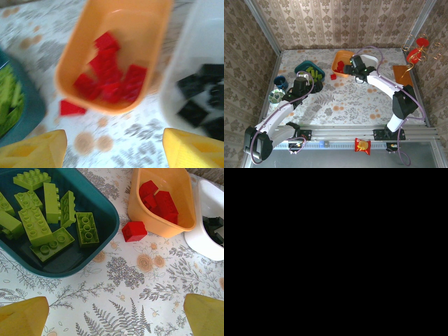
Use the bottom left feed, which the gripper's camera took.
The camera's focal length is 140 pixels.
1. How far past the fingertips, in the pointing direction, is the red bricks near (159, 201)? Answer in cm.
I'd say 27.1 cm.
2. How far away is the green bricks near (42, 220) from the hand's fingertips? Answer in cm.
17.7 cm.
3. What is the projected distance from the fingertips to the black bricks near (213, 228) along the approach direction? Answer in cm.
Approximately 32.7 cm.
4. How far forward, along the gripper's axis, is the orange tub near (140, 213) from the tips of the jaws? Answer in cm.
The orange tub near (140, 213) is 22.1 cm ahead.
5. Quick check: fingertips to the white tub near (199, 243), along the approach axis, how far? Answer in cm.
The white tub near (199, 243): 24.8 cm.
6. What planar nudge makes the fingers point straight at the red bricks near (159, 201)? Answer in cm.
That's 10.6 cm right and 4.1 cm up.
